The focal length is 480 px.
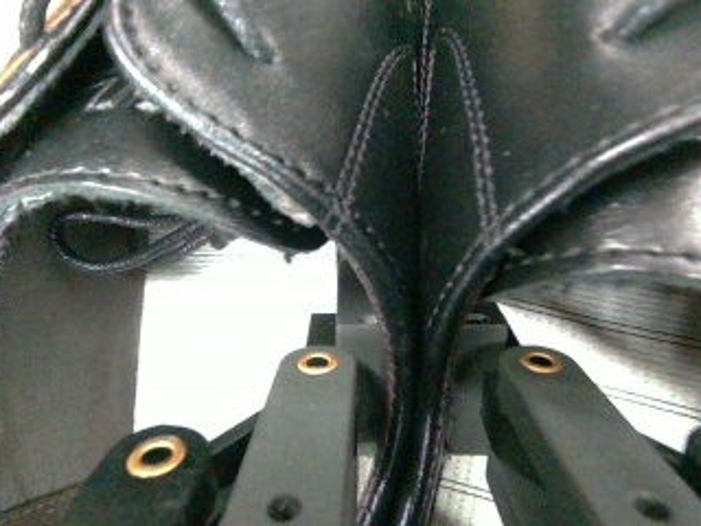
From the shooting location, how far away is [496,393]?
0.073m

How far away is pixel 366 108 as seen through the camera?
0.277ft

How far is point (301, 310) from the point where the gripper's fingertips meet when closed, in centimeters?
7.6

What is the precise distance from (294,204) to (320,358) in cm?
2.5

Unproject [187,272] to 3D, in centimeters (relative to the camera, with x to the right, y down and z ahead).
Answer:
(-6.8, 0.4, 20.0)

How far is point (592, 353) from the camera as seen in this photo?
14.4cm

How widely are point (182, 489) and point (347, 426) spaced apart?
0.020 metres

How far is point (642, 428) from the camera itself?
138 millimetres

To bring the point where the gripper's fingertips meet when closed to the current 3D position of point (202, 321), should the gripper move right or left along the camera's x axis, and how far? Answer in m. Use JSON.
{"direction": "left", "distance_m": 0.072}

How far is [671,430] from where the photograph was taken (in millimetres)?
136

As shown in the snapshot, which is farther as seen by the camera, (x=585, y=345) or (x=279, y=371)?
(x=585, y=345)

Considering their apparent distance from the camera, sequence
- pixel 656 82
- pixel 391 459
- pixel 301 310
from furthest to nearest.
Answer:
pixel 301 310 > pixel 391 459 > pixel 656 82

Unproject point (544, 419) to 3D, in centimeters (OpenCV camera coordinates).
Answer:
(2.5, 2.0, 6.0)

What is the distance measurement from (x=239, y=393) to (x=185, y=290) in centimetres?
4.9

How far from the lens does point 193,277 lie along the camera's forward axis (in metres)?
0.199

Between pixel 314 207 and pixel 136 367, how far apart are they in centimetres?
16.8

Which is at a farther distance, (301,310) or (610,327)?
(301,310)

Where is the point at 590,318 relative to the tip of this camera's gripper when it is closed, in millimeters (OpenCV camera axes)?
(63, 11, 33)

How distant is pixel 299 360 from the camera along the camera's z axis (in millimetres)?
76

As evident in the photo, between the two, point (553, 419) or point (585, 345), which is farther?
point (585, 345)

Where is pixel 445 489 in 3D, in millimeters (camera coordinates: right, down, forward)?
(32, 75, 157)

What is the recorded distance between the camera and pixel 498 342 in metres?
0.084

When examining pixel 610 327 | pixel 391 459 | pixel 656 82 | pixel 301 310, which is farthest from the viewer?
pixel 301 310

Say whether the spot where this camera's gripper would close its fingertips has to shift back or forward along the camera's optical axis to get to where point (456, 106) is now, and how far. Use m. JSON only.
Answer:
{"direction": "back", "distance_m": 0.025}

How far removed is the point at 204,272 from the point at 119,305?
3.5 centimetres

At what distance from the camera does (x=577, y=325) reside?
146 mm
